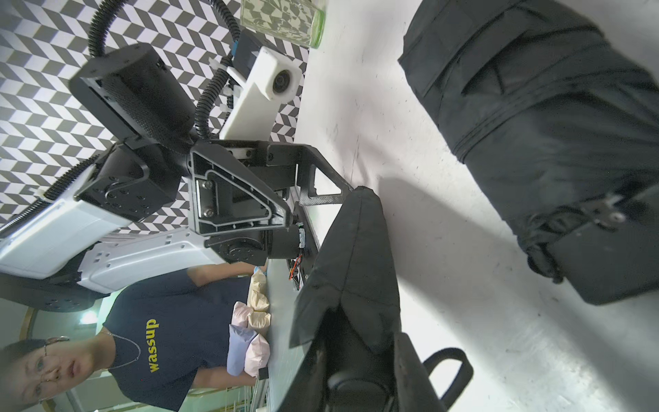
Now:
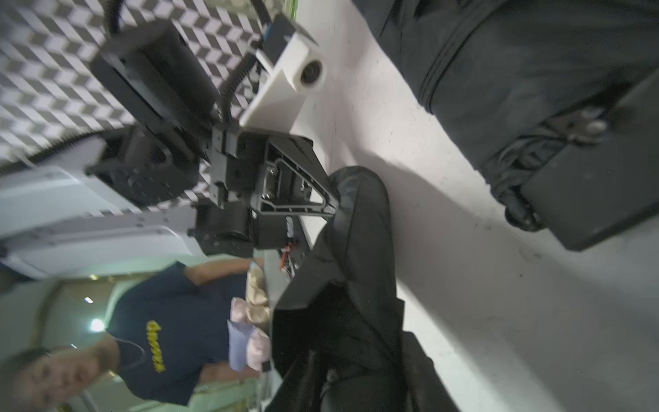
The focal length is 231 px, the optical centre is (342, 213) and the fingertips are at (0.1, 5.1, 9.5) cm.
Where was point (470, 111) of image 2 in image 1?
[505, 177]
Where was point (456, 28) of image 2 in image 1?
[498, 109]
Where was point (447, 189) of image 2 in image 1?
[477, 220]
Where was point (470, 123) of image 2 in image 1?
[504, 184]
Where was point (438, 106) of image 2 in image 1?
[473, 162]
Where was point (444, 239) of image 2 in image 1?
[467, 271]
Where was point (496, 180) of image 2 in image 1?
[525, 236]
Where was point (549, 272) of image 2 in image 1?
[565, 316]
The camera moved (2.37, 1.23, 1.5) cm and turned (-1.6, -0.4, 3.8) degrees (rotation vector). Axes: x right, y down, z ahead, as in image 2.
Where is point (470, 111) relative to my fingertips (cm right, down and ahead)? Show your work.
In image 1: (505, 177)
Lens distortion: small, but non-square pixels can throw off triangulation
Estimated depth ≈ 8.0 cm
Right of the camera ≈ 4.4 cm
Down from the camera ≈ -3.3 cm
Offset = (right, down, depth) − fingertips = (4.4, -3.3, 8.0) − (0.1, 5.1, 9.5) = (4.3, -8.4, -1.5) cm
Between the fingers? no
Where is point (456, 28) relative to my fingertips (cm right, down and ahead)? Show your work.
In image 1: (498, 109)
Lens distortion: small
With the camera's turn undone = (498, 109) rotated by (1.6, 0.4, -3.8) degrees = (495, 90)
Parallax in y = 90 − 28 = 62 px
Pixels from centre = 90 − 213 = -123 px
Depth = (focal length × move down − pixels from centre × move ahead) ÷ parallax = (231 × 1.23 − (-123) × 1.5) ÷ 62 = (284.13 − (-184.5)) ÷ 62 = 468.63 ÷ 62 = 7.6 cm
Right of the camera ≈ 3.7 cm
Down from the camera ≈ -5.7 cm
Offset = (right, down, depth) − fingertips = (3.7, -5.7, 7.6) − (0.1, 5.1, 9.5) = (3.6, -10.8, -1.9) cm
Between the fingers? no
